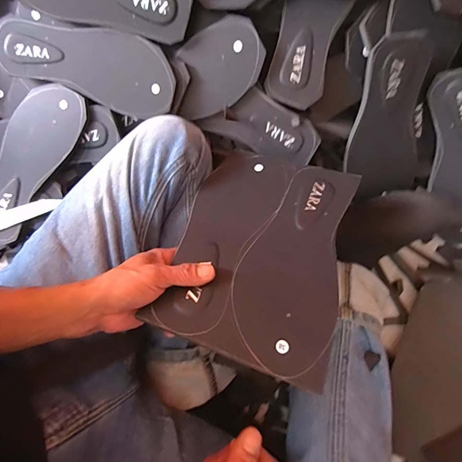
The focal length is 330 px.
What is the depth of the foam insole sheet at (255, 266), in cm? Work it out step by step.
Edges: (269, 157), (226, 358)
Actual size ≈ 22.5 cm
Size in the image = √((269 - 226)² + (358 - 157)²) = 206 px
Depth = focal length × actual size / size in the image = 330 × 22.5 / 206 = 36.0 cm
